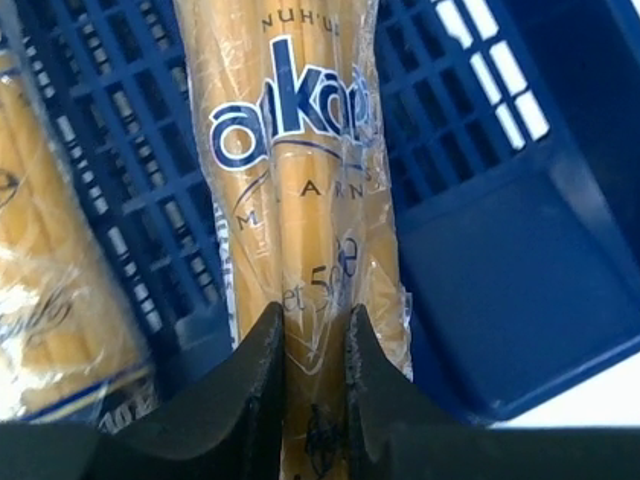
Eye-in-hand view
<question>What's the depth to the held packet at pixel column 290, row 177, in centimeters? Number only.</question>
<answer>13.2</answer>
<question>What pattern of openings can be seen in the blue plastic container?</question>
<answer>It has rows of narrow rectangular slots.</answer>
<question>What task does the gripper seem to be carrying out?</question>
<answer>It seems to be picking up or putting down a clear-wrapped packet at a blue basket.</answer>
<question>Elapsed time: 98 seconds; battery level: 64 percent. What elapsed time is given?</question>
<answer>The elapsed time given is 98 seconds.</answer>
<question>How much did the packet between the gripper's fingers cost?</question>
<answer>The photo doesn't show a price, so I can't tell what it cost.</answer>
